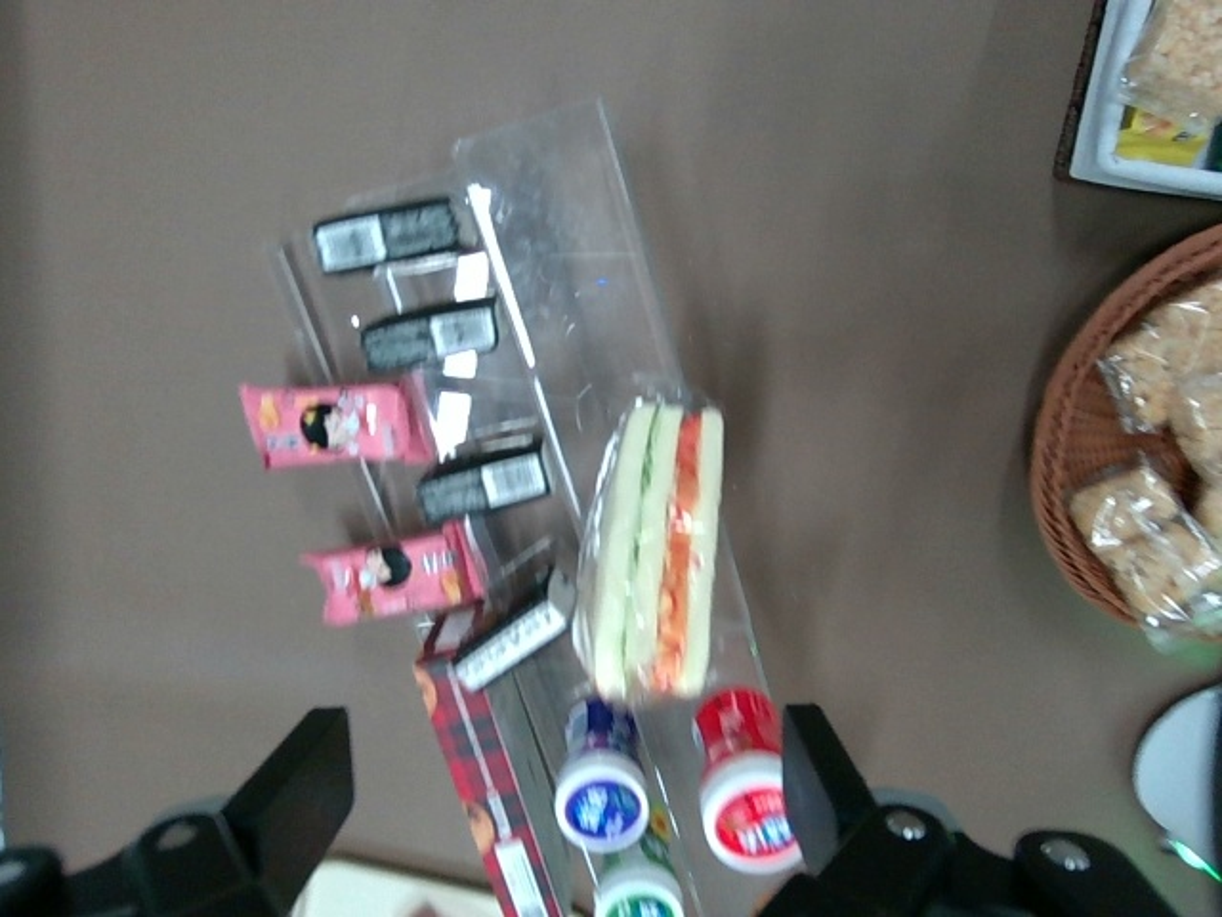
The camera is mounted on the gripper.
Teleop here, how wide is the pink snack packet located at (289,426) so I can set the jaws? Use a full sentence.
In reality, the pink snack packet located at (289,426) is 0.048 m wide.
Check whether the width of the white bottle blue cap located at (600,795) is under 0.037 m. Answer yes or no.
No.
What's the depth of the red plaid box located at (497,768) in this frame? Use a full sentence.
The distance between the camera and the red plaid box located at (497,768) comes out to 0.485 m.
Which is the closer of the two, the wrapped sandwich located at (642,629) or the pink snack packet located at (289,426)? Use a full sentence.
In this photo, of the wrapped sandwich located at (642,629) and the pink snack packet located at (289,426), the one closer to the camera is the wrapped sandwich.
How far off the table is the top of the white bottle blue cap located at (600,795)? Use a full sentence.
The top of the white bottle blue cap located at (600,795) is 0.172 m above the table.
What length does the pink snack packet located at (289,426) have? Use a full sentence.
Judging from the image, the pink snack packet located at (289,426) is about 0.114 m long.
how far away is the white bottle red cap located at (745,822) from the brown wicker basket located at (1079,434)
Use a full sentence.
Measured in 3D, the distance from the brown wicker basket located at (1079,434) to the white bottle red cap located at (745,822) is 0.355 m.
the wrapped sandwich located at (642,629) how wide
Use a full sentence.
The real-world width of the wrapped sandwich located at (642,629) is close to 0.064 m.
